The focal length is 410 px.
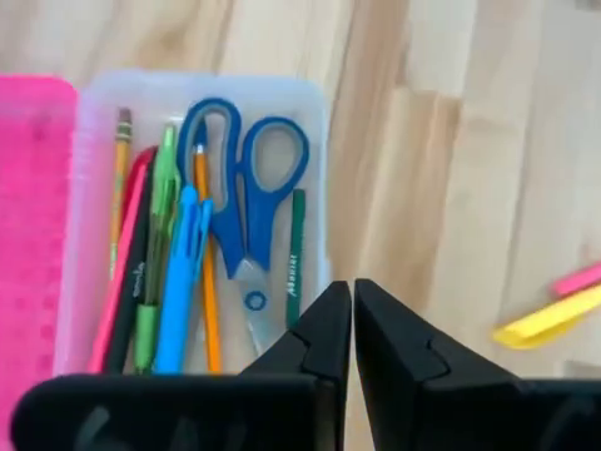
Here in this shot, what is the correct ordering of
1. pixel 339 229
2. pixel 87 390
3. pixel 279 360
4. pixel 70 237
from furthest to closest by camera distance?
pixel 339 229, pixel 70 237, pixel 279 360, pixel 87 390

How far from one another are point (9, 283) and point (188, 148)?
133mm

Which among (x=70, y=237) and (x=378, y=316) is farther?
(x=70, y=237)

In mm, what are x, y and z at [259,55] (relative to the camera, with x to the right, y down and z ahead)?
(-26, -109, 261)

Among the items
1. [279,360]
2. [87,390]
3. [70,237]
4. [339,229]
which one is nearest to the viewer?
[87,390]

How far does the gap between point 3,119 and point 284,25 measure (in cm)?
18.4

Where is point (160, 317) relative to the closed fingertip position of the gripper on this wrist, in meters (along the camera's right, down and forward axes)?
(-0.089, 0.030, 0.112)

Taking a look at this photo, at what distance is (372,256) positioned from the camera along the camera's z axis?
24.2 cm

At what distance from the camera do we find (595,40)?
0.836ft

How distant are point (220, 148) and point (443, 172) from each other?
136 mm

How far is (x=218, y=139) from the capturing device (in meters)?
0.242

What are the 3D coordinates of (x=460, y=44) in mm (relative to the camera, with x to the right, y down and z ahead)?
(103, -117, 257)

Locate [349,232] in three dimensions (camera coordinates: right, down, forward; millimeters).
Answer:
(30, 4, 244)

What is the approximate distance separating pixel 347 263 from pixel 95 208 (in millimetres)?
144

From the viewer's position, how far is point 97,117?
0.225 m

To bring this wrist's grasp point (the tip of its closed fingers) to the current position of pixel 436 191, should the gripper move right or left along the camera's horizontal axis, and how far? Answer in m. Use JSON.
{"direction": "right", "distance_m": 0.069}

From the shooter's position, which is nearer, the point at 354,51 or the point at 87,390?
the point at 87,390

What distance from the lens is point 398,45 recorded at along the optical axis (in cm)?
25.9

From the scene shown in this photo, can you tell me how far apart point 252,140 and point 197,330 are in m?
0.113

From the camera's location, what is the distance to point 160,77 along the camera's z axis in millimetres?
224

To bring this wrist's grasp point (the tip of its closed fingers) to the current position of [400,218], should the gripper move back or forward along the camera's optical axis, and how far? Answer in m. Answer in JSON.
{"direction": "forward", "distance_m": 0.135}

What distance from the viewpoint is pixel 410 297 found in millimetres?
238

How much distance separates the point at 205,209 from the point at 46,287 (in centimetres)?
11.0

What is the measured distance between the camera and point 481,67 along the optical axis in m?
0.255

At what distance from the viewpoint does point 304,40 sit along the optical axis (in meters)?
0.261

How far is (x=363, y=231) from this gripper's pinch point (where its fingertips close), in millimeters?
138

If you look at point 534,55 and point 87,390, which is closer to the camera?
point 87,390
